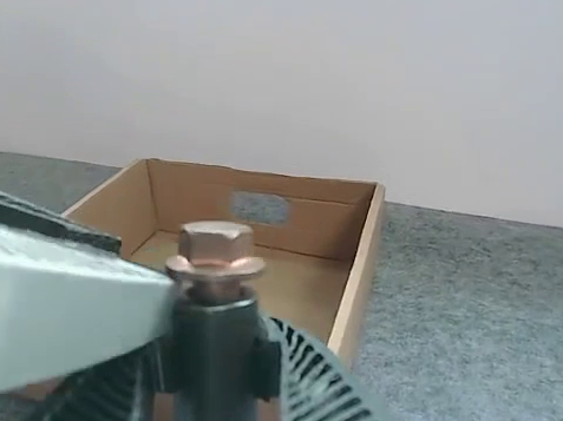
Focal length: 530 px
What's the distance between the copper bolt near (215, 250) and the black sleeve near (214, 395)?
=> 3.1 centimeters
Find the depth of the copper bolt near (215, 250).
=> 10.9 centimeters
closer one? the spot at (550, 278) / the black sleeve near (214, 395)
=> The black sleeve near (214, 395)
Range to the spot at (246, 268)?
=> 11.1 centimeters
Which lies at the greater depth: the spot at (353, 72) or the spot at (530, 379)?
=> The spot at (353, 72)
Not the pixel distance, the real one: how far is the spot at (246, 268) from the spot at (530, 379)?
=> 24.7 centimeters
